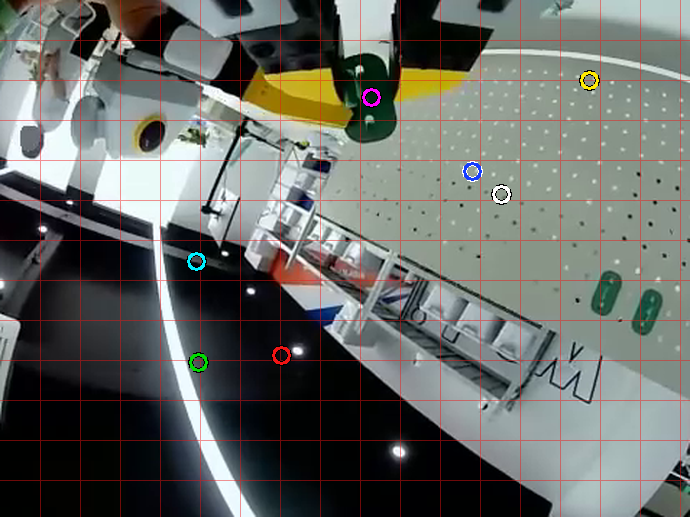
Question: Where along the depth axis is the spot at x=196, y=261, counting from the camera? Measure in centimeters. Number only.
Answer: 498

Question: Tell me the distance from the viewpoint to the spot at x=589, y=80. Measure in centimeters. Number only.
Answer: 25

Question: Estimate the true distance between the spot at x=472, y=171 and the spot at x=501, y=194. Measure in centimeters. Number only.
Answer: 6

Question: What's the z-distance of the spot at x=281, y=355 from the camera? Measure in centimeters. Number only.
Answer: 361

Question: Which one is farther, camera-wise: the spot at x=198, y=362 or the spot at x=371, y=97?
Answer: spot at x=198, y=362

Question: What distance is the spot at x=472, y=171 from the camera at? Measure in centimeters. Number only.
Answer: 36

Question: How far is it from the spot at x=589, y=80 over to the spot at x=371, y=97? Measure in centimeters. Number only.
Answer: 37

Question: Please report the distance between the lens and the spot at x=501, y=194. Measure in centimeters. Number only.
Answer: 33

